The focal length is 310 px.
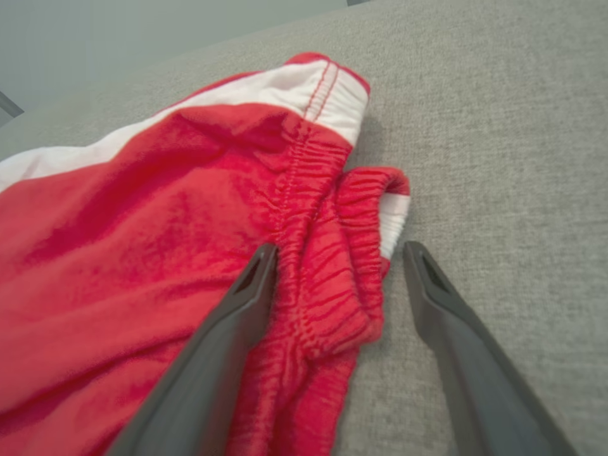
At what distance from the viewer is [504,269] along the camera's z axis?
3.19 inches

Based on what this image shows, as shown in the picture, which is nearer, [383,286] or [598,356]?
[598,356]

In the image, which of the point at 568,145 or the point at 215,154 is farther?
the point at 215,154

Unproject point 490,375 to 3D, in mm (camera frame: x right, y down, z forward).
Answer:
(38, 30, 60)

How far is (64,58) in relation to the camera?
29.15 inches

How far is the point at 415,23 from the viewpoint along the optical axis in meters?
0.171

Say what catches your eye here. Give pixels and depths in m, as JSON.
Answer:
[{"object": "gathered waistband", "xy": [335, 253], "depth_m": 0.090}]

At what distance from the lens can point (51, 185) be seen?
0.517ft

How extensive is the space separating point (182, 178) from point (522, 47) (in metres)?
0.153

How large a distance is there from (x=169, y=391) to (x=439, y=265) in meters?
0.074

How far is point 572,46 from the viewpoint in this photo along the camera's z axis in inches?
4.54

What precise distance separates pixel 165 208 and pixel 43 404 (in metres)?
0.072

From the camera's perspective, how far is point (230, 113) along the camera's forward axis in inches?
4.32

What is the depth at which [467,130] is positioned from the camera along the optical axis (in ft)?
0.363

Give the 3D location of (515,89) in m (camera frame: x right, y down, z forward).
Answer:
(0.082, -0.053, 0.113)

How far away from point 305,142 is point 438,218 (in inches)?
1.96

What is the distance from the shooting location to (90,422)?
8.9 centimetres

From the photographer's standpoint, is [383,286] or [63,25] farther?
[63,25]
